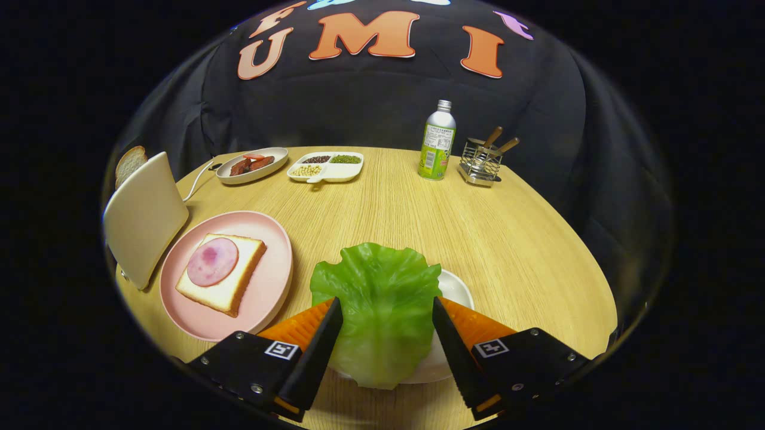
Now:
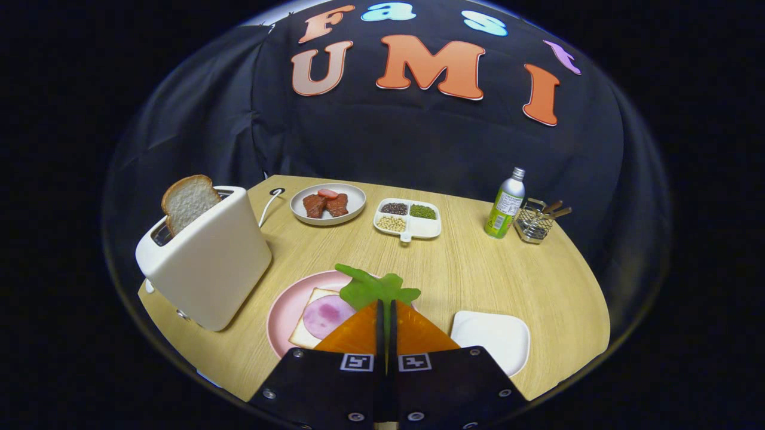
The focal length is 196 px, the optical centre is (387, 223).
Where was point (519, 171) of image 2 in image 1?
[444, 102]
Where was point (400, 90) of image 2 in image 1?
[331, 59]
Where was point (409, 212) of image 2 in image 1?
[329, 161]
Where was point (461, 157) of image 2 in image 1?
[396, 111]
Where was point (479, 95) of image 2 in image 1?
[411, 53]
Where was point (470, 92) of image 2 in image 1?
[401, 51]
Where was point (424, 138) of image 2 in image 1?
[355, 98]
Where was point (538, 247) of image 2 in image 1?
[489, 190]
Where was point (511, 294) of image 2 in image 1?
[447, 235]
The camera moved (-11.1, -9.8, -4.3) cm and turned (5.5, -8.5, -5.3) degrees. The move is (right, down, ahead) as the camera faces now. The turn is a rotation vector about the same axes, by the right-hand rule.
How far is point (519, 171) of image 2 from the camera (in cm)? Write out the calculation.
Same point in image 1: (444, 102)
Lens distortion: too large to triangulate
Estimated depth ≈ 35.2 cm
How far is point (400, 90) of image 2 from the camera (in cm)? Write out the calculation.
Same point in image 1: (331, 59)
Lens distortion: too large to triangulate
Estimated depth ≈ 51.9 cm
